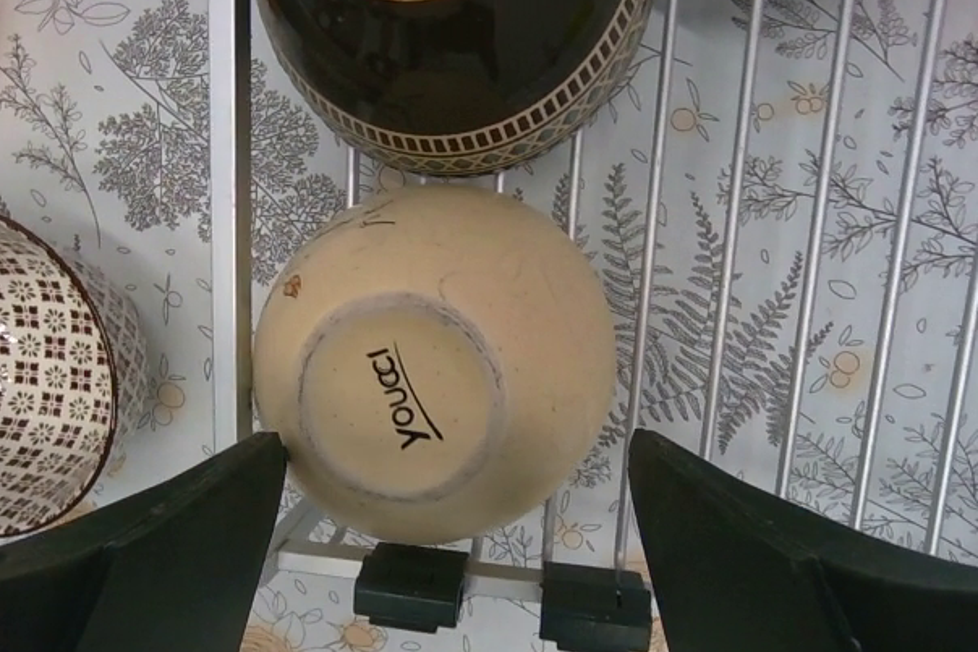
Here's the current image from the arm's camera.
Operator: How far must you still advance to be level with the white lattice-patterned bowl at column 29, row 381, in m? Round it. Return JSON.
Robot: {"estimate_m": 0.08}
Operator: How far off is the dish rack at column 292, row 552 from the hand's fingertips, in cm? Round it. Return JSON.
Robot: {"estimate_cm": 8}
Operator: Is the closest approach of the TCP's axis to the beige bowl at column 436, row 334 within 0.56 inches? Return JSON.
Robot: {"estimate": false}
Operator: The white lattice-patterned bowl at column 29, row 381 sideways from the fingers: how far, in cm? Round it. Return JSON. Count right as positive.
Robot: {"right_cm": -18}
